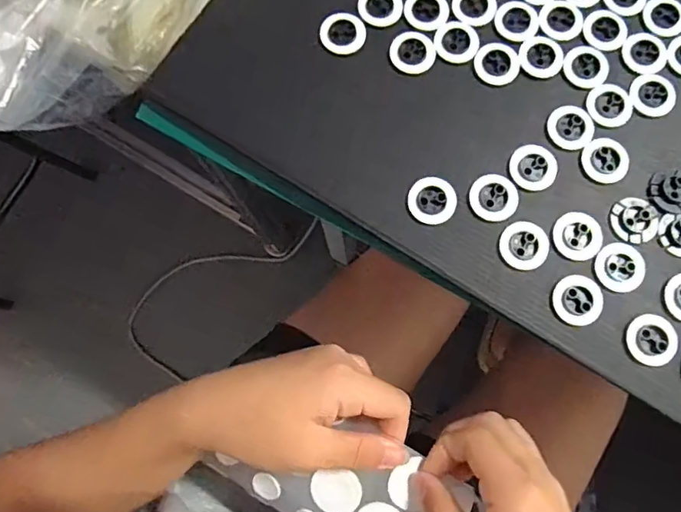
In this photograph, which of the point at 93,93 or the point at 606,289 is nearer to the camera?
the point at 606,289

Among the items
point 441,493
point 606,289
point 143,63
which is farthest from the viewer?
point 143,63

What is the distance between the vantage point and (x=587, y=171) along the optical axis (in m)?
0.30

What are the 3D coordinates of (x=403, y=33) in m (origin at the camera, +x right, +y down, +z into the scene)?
(0.040, -0.140, 0.318)

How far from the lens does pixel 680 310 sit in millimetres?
282

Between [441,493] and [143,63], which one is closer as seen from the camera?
[441,493]

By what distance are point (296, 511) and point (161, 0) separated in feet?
1.07

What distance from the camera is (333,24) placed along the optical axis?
32.0cm

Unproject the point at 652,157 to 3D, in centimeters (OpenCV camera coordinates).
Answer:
(19.1, -6.0, 29.9)

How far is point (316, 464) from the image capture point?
0.857 ft

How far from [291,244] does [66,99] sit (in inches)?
29.35

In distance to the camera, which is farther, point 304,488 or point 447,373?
point 447,373

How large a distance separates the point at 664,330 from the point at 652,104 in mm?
138

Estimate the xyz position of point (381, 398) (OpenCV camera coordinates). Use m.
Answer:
(0.022, 0.074, 0.266)

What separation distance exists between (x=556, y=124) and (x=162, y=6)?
0.26 metres

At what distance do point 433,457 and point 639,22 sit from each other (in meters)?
0.30

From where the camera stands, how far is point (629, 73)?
309mm

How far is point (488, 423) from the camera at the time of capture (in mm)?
268

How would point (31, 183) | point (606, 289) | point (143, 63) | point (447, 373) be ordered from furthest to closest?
point (31, 183) → point (447, 373) → point (143, 63) → point (606, 289)

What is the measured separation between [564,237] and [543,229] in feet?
0.04

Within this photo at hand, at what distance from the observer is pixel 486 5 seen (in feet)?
1.05

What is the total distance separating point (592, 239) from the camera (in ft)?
0.96

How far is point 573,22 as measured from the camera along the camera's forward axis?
315mm
